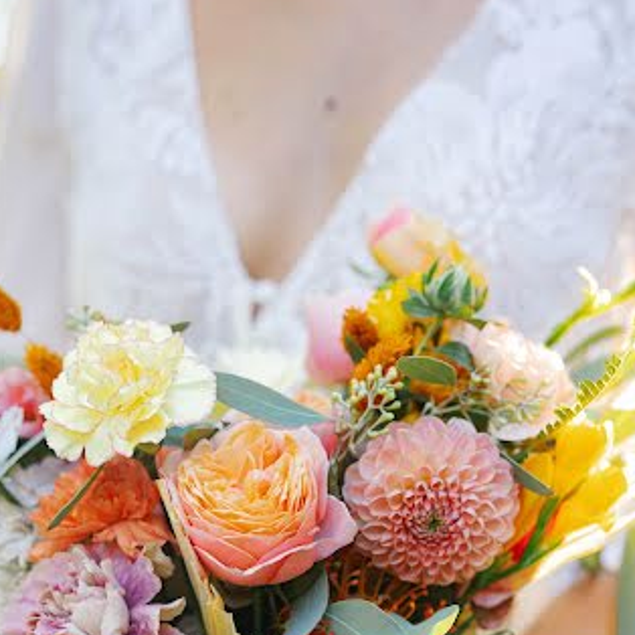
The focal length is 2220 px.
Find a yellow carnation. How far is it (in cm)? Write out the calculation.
Pixel: (124, 391)
Endpoints: (45, 429), (195, 356)
Size in pixels = sqrt((195 - 45)^2 + (429 - 356)^2) = 167 px
True size: about 5.9 cm
Depth = focal length * true size / size in pixels = 2220 * 5.9 / 167 = 78.4 cm
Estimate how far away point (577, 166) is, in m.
0.987
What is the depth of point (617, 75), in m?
0.985
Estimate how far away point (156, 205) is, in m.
1.048
